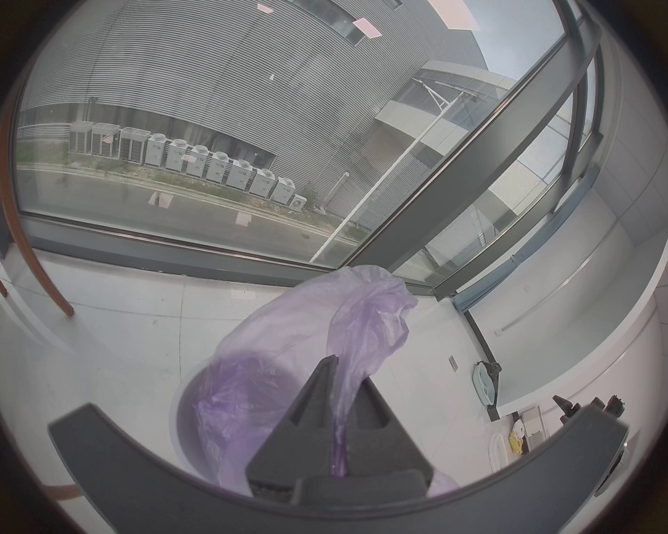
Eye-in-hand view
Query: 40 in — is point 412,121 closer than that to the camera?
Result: Yes
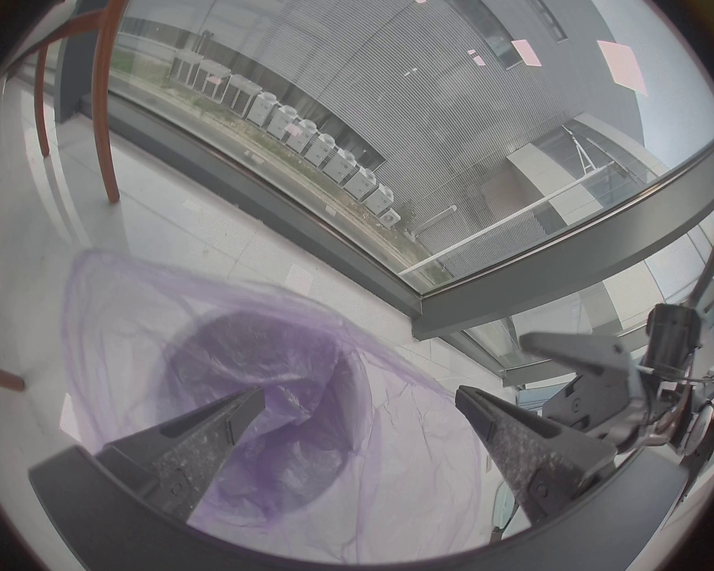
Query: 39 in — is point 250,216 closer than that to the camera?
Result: Yes
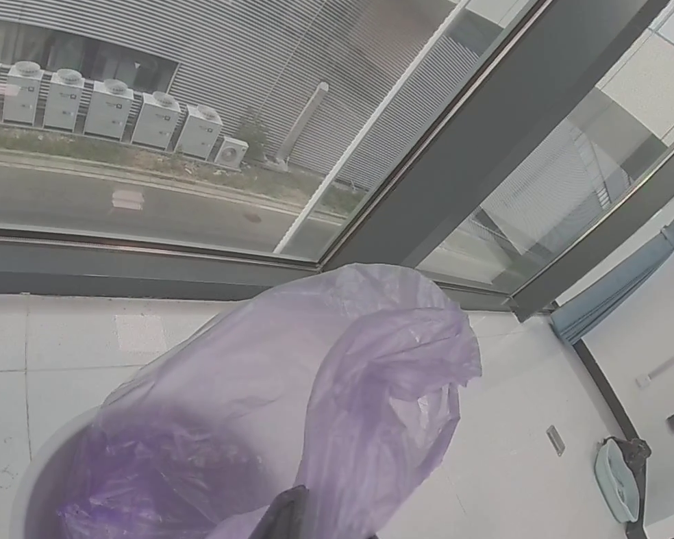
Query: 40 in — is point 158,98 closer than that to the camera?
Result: Yes
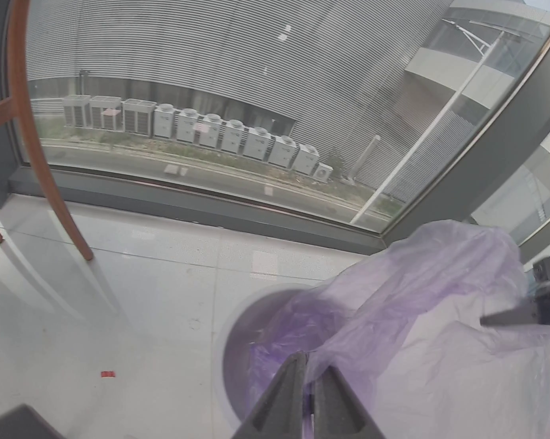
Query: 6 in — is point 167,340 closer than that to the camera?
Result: No
